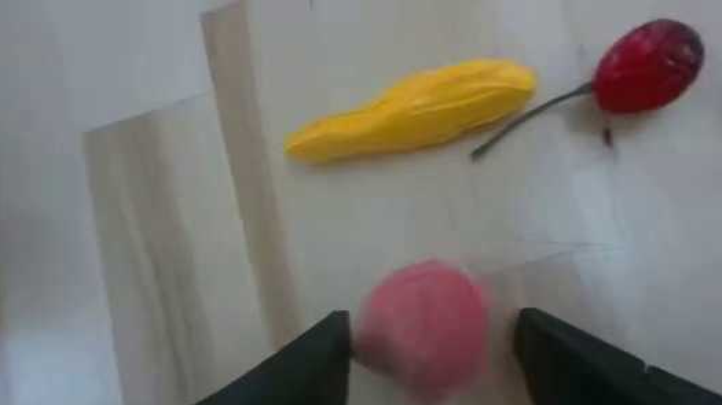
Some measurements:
A vertical partition drawn in the image halfway between the small red fruit at (648, 69) and the pink ball splits the picture in two. Which part holds the pink ball: right or left? Left.
An arrow drawn on the photo from the pink ball to the small red fruit at (648, 69) points which way horizontally, left or right? Right.
